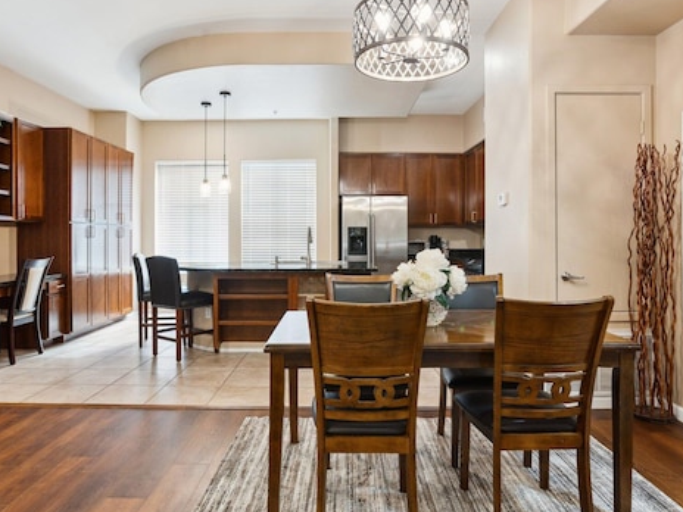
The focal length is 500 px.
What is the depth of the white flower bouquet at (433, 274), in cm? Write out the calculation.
Opposite edges: (391, 277), (465, 277)
Physical size ≈ 33.1 cm
Size in pixels = 465 - 391 = 74 px
Distance = focal length · physical size / size in pixels = 500 · 33.1 / 74 = 223.6 cm
